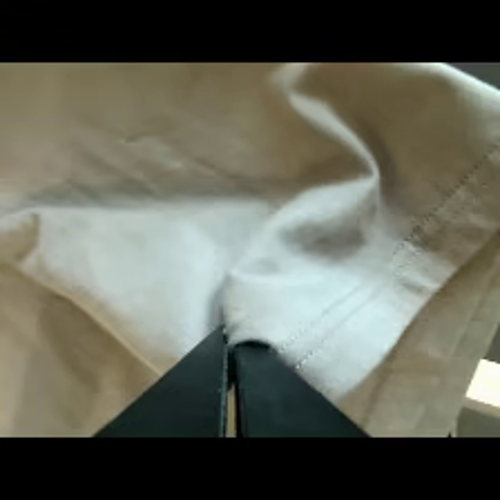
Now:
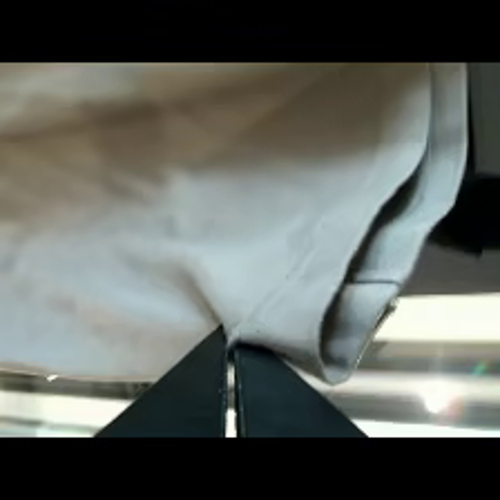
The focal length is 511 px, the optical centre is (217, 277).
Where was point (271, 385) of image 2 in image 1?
on the gripper
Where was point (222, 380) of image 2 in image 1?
on the gripper
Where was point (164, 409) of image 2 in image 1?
on the gripper
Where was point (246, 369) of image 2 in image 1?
on the gripper
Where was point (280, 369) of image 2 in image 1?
on the gripper
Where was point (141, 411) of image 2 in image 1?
on the gripper
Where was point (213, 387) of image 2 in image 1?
on the gripper
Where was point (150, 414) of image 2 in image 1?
on the gripper
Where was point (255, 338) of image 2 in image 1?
moved
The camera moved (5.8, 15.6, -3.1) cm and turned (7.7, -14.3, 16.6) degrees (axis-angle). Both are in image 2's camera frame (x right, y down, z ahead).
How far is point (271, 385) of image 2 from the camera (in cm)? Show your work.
Match in image 1: it moves with the camera, so can't triangulate
Estimated depth ~ 12.0 cm
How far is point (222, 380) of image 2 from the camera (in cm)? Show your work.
Match in image 1: it moves with the camera, so can't triangulate
Estimated depth ~ 12.7 cm
